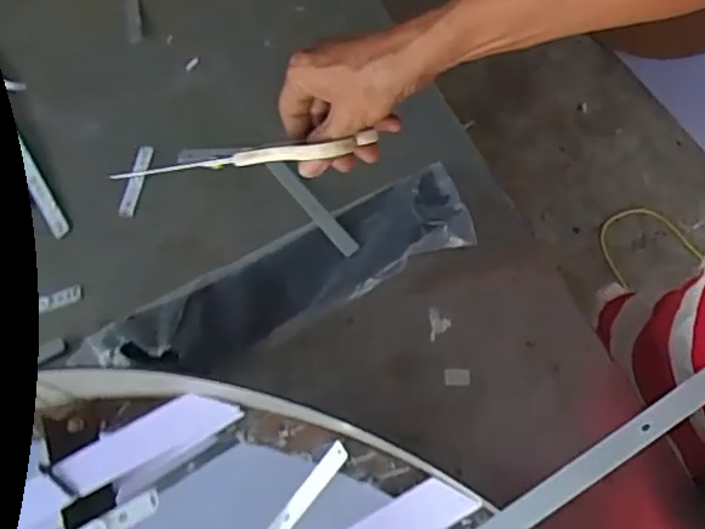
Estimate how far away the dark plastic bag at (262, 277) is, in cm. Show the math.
Edges: (72, 364), (452, 179)
Actual size ≈ 36.2 cm
Size in pixels = √((452 − 72)² + (364 − 179)²) = 423 px
Focal length ≈ 680 px
Depth = focal length × actual size ÷ size in pixels = 680 × 36.2 ÷ 423 = 58.2 cm
